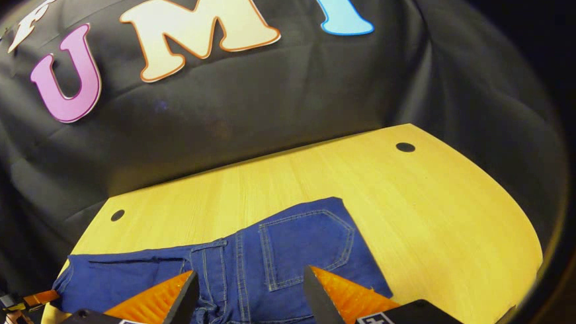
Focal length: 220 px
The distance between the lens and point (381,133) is 65.6 cm.
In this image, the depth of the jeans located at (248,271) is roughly 23.2 cm.
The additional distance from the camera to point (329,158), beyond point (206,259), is 29.9 cm.
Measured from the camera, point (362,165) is 51.7 cm away.
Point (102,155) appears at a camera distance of 46.4 cm.
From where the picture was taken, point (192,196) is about 51.2 cm away.
